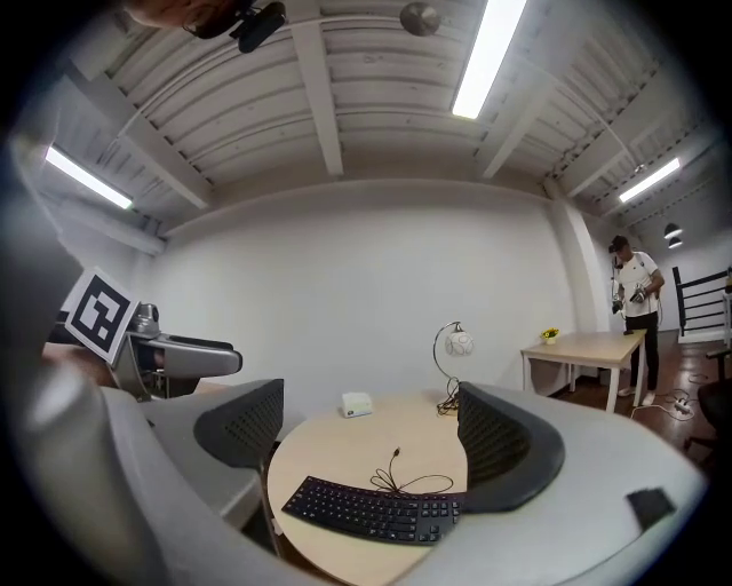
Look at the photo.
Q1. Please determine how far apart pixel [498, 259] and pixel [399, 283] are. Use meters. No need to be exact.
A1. About 1.12 m.

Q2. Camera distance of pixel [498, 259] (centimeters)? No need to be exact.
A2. The depth is 154 cm.

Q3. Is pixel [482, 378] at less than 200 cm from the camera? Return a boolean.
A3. True

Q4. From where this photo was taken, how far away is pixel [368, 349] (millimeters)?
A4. 1416 mm.

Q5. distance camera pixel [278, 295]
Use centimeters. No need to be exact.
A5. Approximately 148 cm.

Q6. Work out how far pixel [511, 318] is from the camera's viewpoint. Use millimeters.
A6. 1450 mm, roughly.

